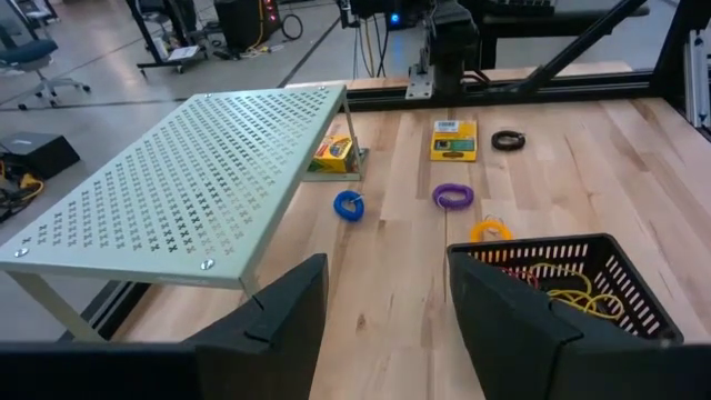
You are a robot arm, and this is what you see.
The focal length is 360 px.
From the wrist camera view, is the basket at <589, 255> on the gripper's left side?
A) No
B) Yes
A

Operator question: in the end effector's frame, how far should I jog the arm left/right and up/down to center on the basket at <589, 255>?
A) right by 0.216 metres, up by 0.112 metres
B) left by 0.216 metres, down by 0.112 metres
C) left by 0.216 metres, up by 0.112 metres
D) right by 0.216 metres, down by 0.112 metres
D

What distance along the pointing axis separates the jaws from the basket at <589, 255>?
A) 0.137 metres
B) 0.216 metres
B

